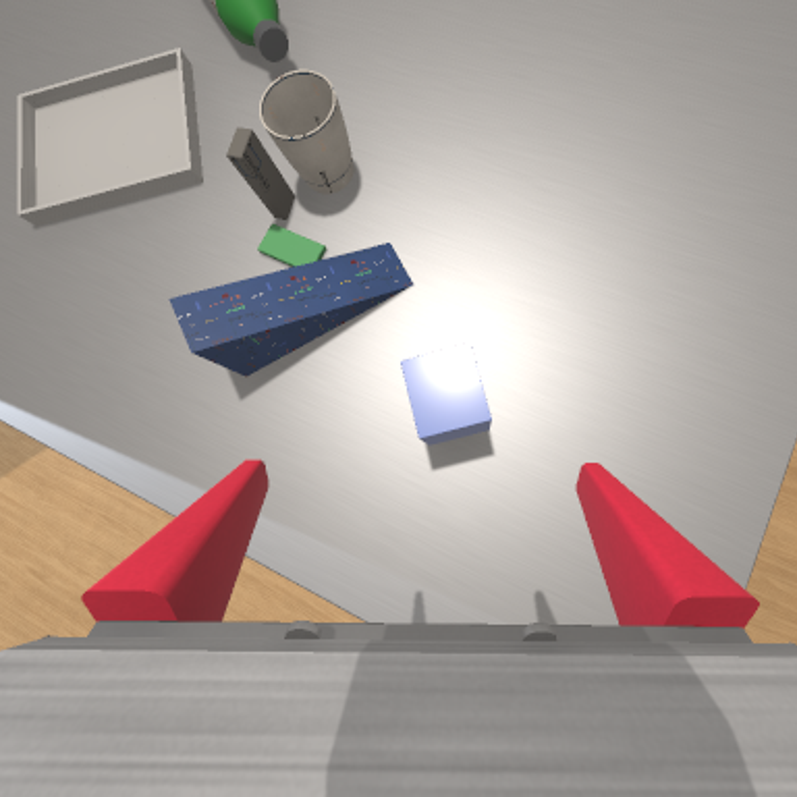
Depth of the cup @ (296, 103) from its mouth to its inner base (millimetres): 74
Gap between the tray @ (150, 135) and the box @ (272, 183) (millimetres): 90
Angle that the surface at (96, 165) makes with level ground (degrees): 0
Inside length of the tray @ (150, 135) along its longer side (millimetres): 180
